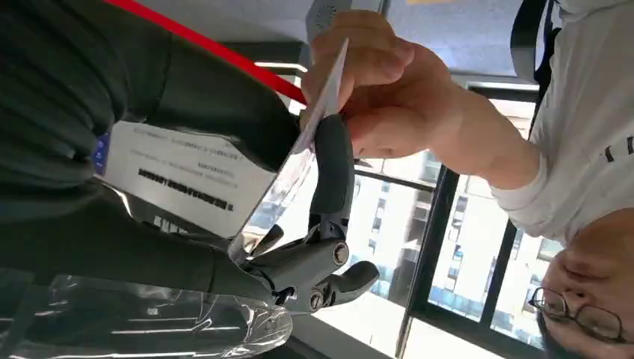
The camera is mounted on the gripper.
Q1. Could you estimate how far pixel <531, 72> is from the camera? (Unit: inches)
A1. 34.0

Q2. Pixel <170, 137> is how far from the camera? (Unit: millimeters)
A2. 3940

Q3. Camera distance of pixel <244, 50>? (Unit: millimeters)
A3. 3385

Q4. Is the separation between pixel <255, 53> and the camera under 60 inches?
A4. no

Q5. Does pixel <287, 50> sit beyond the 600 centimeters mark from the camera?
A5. no

